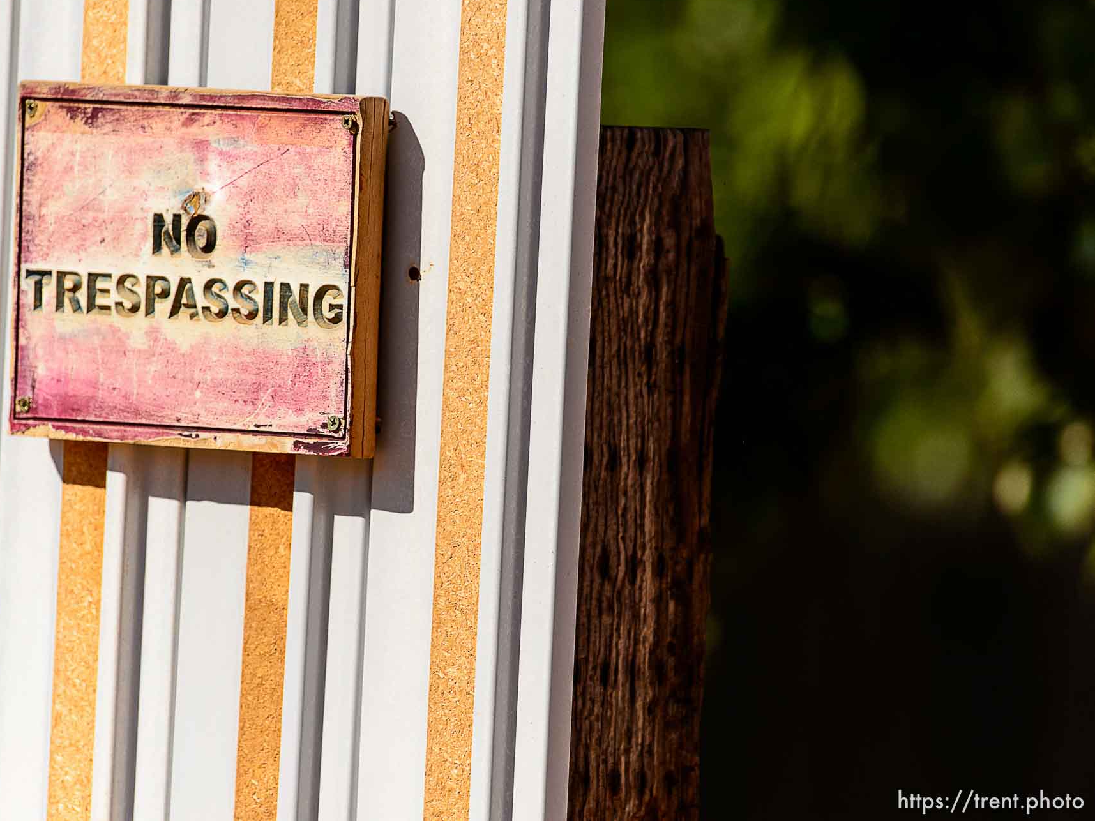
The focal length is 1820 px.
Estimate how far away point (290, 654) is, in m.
1.261
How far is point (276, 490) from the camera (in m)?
1.267
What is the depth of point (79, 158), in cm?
124.2
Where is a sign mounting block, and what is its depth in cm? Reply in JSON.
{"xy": [197, 265], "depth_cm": 123.2}
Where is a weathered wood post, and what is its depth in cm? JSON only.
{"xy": [647, 476], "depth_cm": 139.0}
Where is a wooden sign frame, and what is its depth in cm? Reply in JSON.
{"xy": [357, 286], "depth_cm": 122.2}
